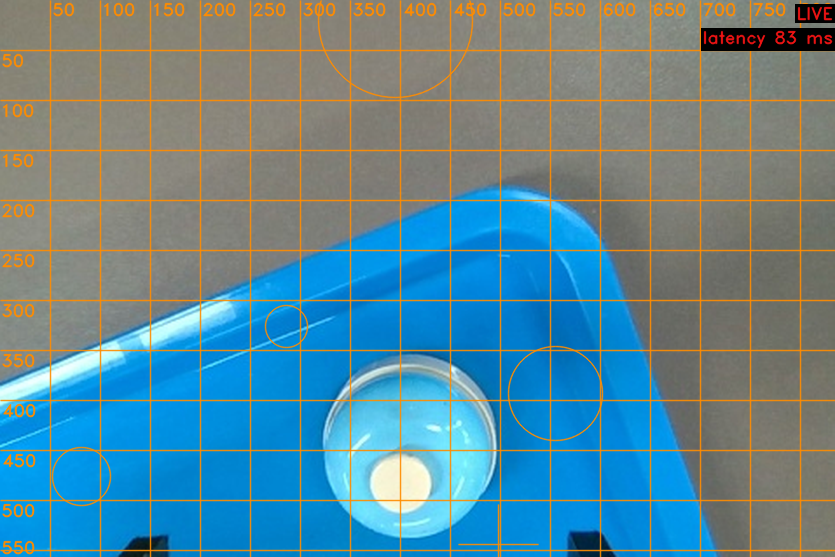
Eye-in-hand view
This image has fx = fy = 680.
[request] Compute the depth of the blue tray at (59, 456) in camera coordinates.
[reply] About 27.4 centimeters.
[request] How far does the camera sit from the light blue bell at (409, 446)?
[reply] About 22.1 centimeters.
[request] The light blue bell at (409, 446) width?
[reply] About 6.1 centimeters.
